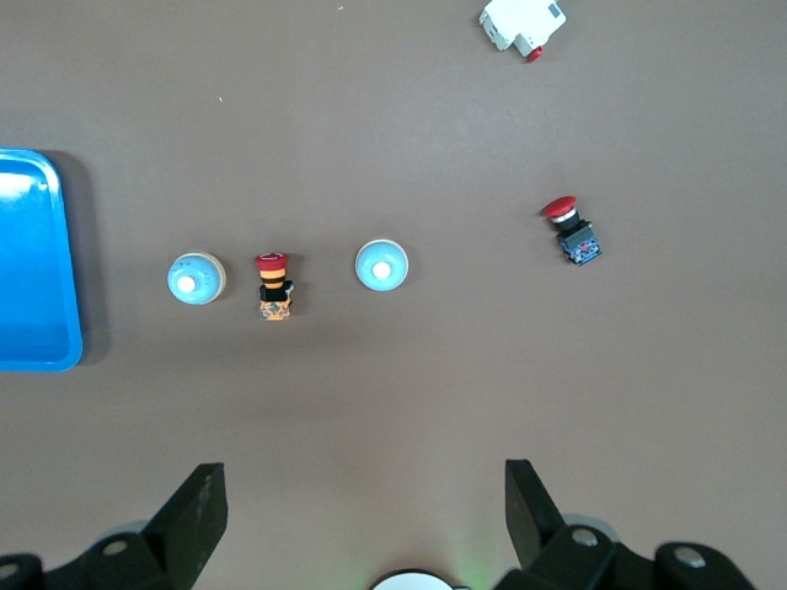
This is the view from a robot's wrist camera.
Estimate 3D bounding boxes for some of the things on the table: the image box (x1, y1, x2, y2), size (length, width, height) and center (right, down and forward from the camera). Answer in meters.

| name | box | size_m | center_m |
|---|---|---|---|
| light blue round object | [167, 252, 226, 305] | [0.059, 0.056, 0.043] | [-0.231, -0.021, 0.567] |
| light blue round object | [355, 240, 408, 291] | [0.058, 0.057, 0.039] | [-0.013, -0.036, 0.567] |
| blue black red figurine | [544, 195, 601, 266] | [0.082, 0.038, 0.030] | [0.212, -0.077, 0.564] |
| red orange black figurine | [256, 252, 294, 321] | [0.077, 0.039, 0.033] | [-0.141, -0.012, 0.575] |

